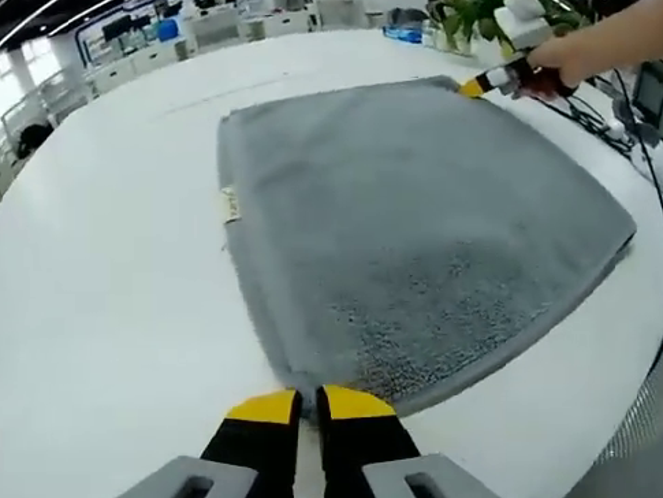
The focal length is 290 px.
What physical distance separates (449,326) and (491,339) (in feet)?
0.086

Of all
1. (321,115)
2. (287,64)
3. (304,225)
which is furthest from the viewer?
(287,64)

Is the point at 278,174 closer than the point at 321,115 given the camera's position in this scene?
Yes

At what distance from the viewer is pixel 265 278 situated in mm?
162

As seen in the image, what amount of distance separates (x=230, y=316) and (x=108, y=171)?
28.4 cm

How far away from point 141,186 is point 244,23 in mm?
2638

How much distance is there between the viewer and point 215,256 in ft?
0.580

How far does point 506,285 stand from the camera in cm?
15.0

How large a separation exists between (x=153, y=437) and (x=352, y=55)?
68.7 centimetres

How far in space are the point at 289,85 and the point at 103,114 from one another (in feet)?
1.611

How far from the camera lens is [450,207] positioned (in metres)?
0.193

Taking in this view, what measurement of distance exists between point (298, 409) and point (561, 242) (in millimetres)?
209

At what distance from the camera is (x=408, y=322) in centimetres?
13.6

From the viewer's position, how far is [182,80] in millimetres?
521

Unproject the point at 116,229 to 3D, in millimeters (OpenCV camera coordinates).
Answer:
(-185, -19, 201)

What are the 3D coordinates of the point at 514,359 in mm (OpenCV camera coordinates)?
(99, 58, 125)

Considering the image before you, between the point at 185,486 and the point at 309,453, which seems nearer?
the point at 185,486

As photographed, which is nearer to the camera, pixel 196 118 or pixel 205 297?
pixel 205 297

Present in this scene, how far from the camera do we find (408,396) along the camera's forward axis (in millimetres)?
113

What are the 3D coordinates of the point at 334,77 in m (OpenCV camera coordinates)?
(0.006, -0.278, 0.412)

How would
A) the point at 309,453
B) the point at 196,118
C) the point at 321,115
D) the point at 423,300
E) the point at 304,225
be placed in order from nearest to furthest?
the point at 309,453 → the point at 423,300 → the point at 304,225 → the point at 321,115 → the point at 196,118

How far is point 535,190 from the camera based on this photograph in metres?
0.208

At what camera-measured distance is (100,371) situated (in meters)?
0.122
